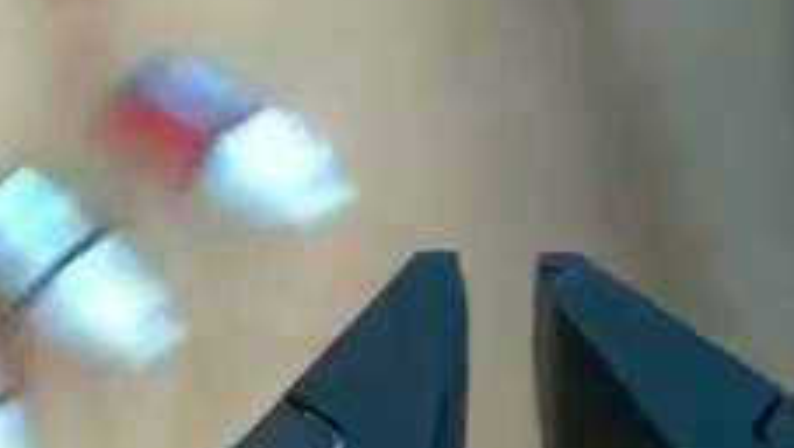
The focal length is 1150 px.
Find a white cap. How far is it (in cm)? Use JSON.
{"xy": [103, 313], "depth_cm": 22.7}
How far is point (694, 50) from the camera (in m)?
0.249
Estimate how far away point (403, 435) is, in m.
0.070
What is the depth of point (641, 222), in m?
0.245
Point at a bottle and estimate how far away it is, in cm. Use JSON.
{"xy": [47, 260], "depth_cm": 22.6}
